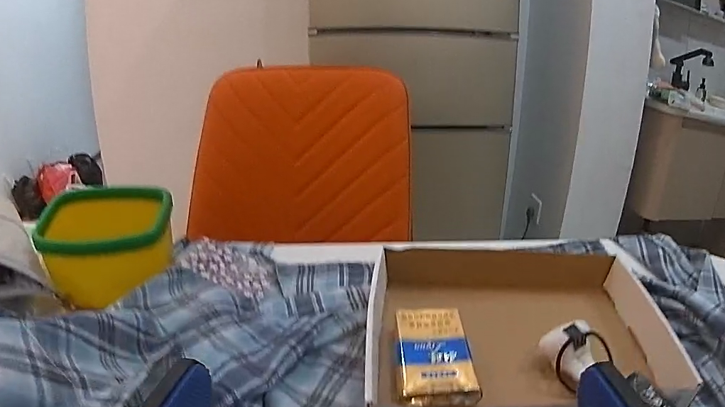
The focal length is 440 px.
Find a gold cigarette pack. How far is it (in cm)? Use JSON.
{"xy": [434, 357], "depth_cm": 30.2}
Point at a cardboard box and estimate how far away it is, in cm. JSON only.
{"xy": [509, 296], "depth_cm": 39.5}
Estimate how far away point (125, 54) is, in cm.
128.7
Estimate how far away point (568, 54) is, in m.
1.18
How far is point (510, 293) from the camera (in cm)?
39.9
